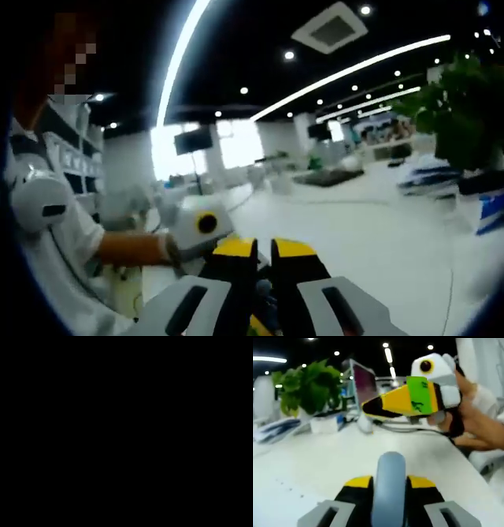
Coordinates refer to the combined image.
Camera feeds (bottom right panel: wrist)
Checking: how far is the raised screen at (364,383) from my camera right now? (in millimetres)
493 millimetres.

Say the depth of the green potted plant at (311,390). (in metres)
0.280 metres.

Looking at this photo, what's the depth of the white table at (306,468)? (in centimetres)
15.3 centimetres.

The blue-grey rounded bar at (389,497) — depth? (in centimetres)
6.5 centimetres.

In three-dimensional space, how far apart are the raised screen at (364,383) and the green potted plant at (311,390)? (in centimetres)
27.8 centimetres.

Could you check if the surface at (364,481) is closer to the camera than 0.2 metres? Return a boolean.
True

